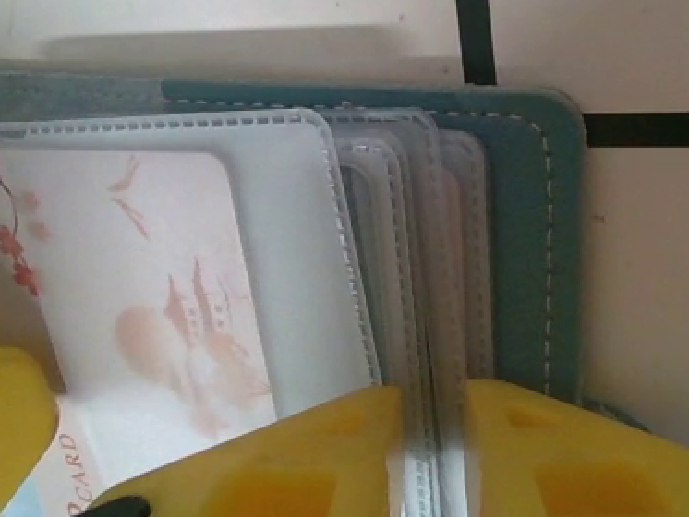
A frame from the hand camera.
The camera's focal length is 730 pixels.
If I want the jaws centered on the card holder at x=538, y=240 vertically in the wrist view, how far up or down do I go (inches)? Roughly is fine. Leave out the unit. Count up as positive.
+1
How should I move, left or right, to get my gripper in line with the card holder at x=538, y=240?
right
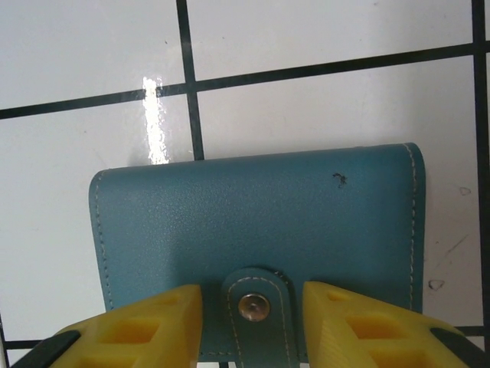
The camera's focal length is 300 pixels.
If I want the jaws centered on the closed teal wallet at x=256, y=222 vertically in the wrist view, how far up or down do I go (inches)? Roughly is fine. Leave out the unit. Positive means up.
+1
